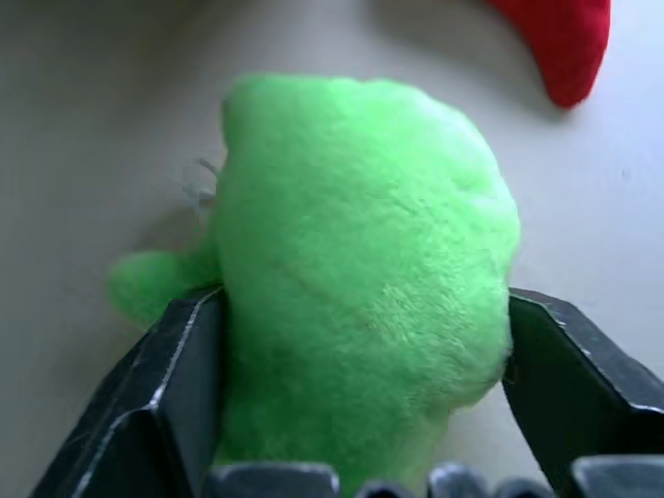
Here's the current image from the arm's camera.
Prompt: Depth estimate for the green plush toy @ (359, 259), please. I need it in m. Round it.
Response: 0.07 m

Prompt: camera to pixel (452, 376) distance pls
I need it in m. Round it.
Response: 0.07 m

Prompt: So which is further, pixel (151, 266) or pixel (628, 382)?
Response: pixel (151, 266)

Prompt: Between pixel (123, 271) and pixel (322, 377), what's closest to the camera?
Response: pixel (322, 377)

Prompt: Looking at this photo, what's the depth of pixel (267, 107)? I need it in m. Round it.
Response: 0.09 m

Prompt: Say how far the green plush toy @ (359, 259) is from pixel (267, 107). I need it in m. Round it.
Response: 0.04 m

